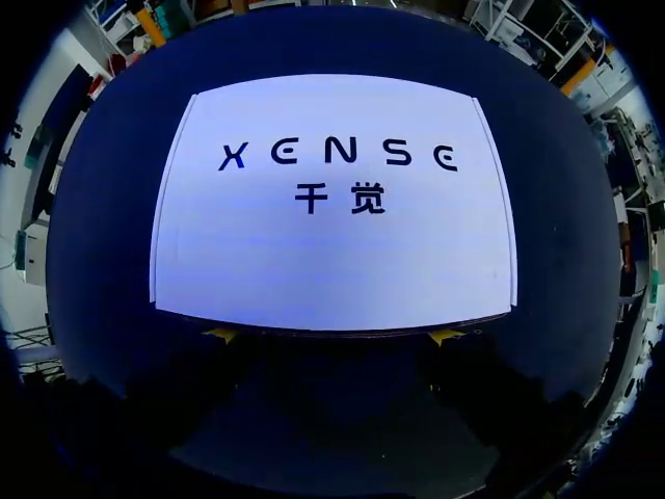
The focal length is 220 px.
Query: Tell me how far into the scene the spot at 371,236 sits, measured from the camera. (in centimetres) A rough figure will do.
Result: approximately 8 cm
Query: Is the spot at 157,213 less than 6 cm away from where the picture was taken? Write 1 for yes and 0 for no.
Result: 0
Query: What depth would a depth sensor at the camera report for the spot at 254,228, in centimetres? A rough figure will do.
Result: approximately 8 cm
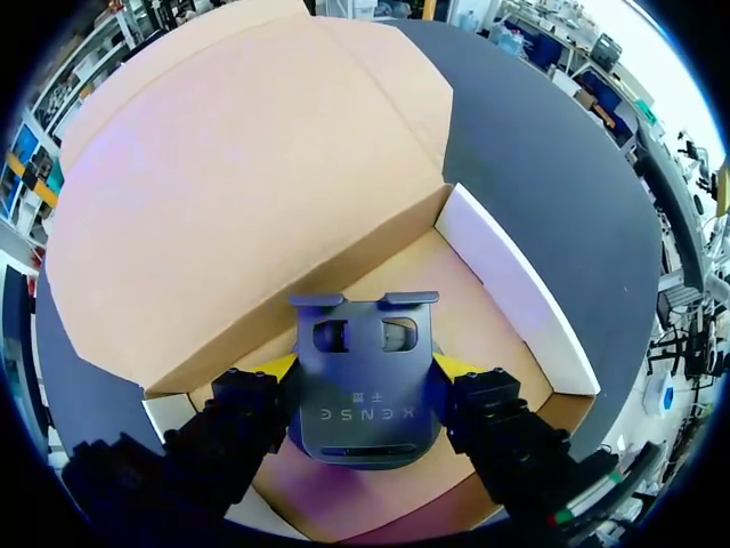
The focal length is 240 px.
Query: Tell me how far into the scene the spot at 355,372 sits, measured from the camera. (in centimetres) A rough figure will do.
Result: approximately 9 cm
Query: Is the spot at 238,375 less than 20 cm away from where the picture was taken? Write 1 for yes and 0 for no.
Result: 1
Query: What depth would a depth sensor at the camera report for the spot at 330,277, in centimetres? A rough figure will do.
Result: approximately 10 cm
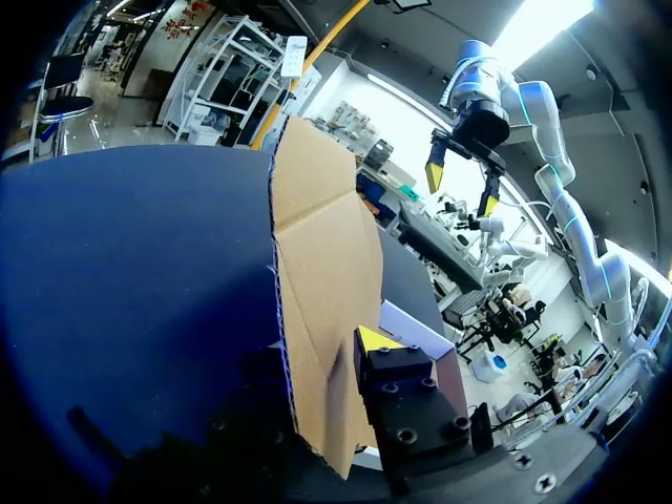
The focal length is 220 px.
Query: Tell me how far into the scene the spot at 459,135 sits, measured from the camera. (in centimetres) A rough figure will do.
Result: approximately 27 cm
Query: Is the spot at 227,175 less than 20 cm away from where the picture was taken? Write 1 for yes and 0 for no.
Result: 0
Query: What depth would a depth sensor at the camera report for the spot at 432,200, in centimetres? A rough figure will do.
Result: approximately 441 cm
